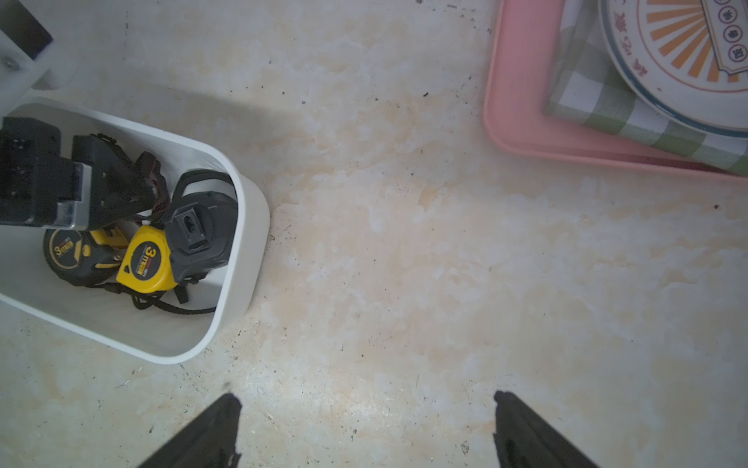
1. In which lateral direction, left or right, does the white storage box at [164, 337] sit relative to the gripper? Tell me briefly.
Left, as far as I can tell.
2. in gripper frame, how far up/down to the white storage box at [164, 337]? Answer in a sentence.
For the arm to point straight at the white storage box at [164, 337], its up/down shift in gripper coordinates is 3.0 inches down.
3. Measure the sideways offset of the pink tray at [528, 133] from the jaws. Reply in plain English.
5.4 inches to the right to line up with the pink tray at [528, 133].
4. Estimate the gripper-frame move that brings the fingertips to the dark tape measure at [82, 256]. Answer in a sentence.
The fingertips will meet the dark tape measure at [82, 256] after a gripper-frame move of 10.7 inches to the left, 1.1 inches down and 6.0 inches forward.
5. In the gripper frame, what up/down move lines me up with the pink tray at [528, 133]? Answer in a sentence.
The gripper's vertical error to the pink tray at [528, 133], expressed in its own frame, is 2.7 inches up.
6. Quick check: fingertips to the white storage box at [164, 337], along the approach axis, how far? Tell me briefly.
4.2 inches forward.
